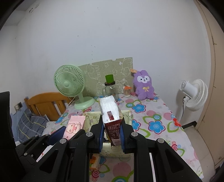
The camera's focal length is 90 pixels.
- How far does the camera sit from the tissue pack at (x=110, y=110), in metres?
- 0.102 metres
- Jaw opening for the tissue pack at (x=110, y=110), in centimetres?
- 2.1 centimetres
